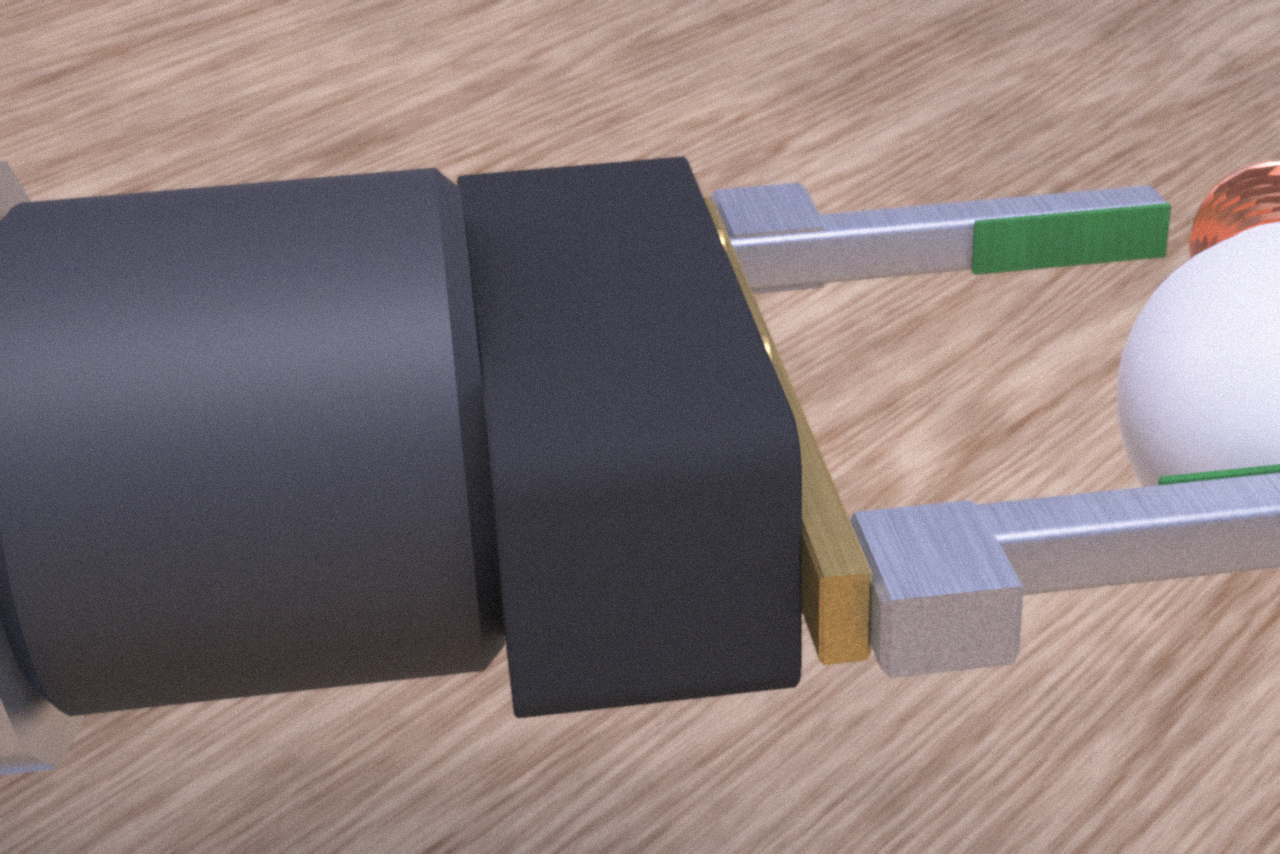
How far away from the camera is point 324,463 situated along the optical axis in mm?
223

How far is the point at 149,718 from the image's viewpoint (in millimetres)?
428

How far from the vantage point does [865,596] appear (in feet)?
0.696

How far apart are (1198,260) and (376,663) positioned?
119 mm

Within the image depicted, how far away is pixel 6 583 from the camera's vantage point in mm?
223

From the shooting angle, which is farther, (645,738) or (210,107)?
(210,107)

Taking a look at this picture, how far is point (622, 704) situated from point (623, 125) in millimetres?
473

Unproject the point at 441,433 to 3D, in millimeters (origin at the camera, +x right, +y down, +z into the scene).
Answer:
(-23, 1, 224)

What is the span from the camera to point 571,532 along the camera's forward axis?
8.45 inches

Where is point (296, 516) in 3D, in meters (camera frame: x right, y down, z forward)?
(-0.040, 0.010, 0.223)

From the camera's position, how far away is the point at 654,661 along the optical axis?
0.225 meters

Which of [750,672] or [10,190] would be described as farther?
[10,190]

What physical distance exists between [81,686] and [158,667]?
0.40 inches

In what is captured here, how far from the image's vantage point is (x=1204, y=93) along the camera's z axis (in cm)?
72.0

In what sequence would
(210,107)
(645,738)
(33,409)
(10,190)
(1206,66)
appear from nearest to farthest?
(33,409)
(10,190)
(645,738)
(210,107)
(1206,66)

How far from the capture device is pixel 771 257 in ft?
0.972

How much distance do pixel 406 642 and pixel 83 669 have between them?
0.039 meters

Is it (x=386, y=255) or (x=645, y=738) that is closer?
(x=386, y=255)

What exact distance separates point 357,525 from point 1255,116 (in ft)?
1.840

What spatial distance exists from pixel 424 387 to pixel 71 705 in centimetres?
6.3

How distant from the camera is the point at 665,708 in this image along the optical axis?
437mm

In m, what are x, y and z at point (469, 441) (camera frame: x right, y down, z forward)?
(-0.020, 0.002, 0.225)

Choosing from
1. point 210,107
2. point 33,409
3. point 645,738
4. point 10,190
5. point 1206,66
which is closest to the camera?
point 33,409
